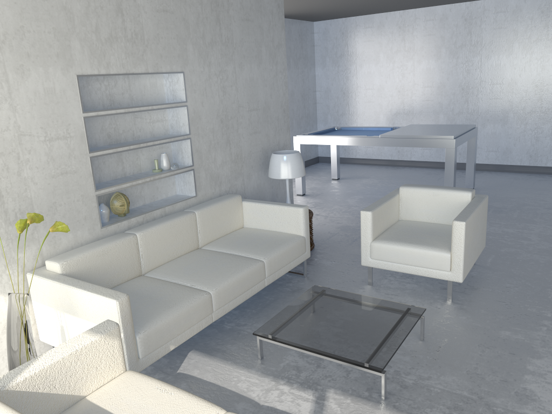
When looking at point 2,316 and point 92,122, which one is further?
point 92,122

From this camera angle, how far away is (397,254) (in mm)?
3461

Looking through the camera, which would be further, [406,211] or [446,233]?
[406,211]

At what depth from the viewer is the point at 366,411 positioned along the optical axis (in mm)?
2321

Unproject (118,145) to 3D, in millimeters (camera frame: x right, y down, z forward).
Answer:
(-1112, -435, 3371)

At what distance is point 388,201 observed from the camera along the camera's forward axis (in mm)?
3809

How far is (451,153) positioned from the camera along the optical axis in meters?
5.33

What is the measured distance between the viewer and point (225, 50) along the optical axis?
159 inches

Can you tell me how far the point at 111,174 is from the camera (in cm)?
346

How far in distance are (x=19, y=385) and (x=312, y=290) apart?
190 cm

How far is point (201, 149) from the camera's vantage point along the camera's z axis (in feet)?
12.8

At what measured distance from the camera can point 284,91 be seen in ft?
16.0

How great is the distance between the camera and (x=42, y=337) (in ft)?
9.26

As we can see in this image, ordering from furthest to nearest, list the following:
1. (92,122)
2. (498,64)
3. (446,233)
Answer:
(498,64)
(446,233)
(92,122)

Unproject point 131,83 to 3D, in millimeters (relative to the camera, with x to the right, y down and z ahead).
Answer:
(-1065, -910, 3531)

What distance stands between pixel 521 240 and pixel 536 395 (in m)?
2.39

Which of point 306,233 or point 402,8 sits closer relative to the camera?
point 306,233

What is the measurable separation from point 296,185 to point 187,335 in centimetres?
404

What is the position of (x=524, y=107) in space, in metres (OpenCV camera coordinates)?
(3.60, -1.45, 6.94)

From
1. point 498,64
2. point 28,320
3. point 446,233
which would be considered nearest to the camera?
point 28,320

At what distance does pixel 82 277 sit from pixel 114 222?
22.3 inches

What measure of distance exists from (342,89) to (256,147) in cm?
437

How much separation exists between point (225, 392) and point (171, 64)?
2.34 m
